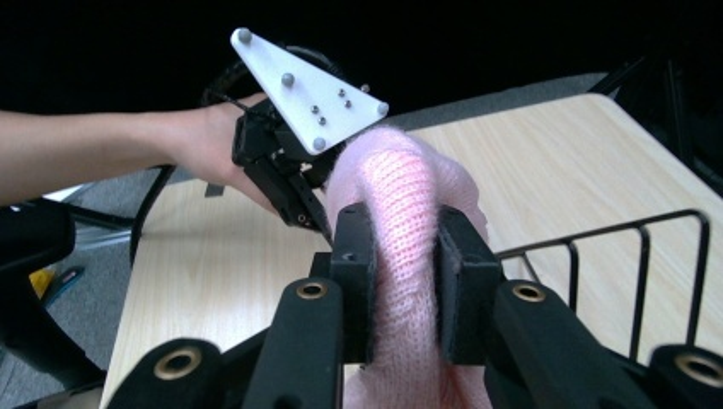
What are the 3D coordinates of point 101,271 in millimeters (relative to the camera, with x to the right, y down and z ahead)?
(-870, 227, 1234)

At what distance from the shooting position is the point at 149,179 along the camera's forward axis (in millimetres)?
1456

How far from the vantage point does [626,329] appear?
29.6 cm

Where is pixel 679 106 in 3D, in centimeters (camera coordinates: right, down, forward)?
(99.3, -30.5, 114.7)

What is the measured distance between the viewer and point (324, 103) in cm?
20.3

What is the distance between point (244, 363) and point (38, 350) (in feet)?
1.92

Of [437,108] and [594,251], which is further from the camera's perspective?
[437,108]

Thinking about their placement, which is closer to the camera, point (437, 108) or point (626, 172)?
point (626, 172)

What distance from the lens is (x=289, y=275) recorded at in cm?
36.3

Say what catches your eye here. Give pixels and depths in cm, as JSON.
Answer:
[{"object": "cloth", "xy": [401, 222], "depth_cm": 8.9}]

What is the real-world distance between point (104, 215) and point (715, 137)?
1.99m

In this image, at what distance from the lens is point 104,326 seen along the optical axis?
3.649 ft

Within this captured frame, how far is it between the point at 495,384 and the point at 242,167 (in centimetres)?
21.3

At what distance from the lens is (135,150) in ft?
0.95

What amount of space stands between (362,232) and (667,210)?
40.7 centimetres

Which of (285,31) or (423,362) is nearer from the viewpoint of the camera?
(423,362)

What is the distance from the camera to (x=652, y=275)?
321mm

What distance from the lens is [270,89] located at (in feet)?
0.62
